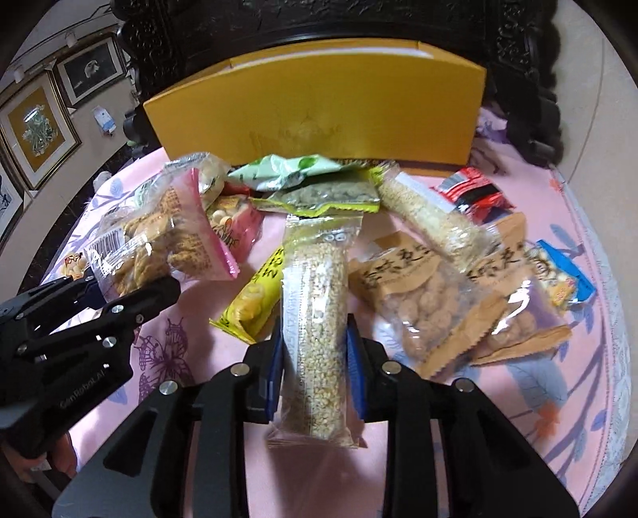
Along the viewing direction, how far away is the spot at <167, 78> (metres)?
approximately 0.323 m
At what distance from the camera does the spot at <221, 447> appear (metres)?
approximately 0.042 m
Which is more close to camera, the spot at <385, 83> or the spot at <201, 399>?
the spot at <201, 399>
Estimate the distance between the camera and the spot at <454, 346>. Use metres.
approximately 0.093 m
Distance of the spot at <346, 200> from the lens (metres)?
approximately 0.139 m
